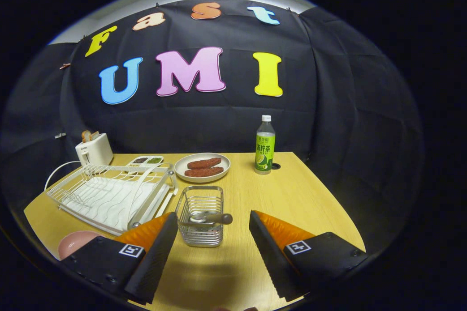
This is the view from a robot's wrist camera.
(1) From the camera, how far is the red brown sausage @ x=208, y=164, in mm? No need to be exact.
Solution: From the viewpoint of this photo, the red brown sausage @ x=208, y=164 is 554 millimetres away.
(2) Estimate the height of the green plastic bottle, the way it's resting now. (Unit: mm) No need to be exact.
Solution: The green plastic bottle stands 208 millimetres high.
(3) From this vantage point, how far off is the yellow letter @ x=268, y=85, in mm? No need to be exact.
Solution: Looking through the camera, the yellow letter @ x=268, y=85 is about 648 millimetres away.
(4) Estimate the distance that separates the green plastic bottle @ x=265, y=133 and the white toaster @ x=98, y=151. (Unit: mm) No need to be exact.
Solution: The distance separating the green plastic bottle @ x=265, y=133 and the white toaster @ x=98, y=151 is roughly 686 millimetres.
